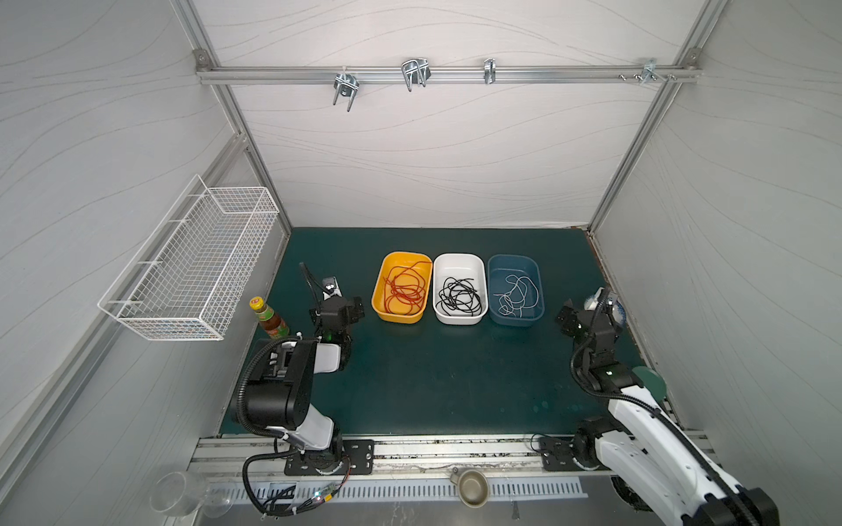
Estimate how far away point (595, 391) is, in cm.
59.1
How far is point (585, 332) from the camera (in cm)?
62.2
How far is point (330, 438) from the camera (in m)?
0.633
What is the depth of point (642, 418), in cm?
52.0
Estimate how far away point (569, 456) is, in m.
0.745
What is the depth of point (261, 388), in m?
0.463
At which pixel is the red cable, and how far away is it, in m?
(406, 289), 1.056 m
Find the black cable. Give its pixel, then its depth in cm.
(457, 294), 102.4 cm
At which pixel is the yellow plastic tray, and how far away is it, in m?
(401, 288), 1.016 m
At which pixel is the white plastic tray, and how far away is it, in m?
(460, 280), 1.068 m
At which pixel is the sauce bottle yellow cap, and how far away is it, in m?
(271, 323), 0.856 m
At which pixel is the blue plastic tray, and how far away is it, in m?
(516, 286), 1.043 m
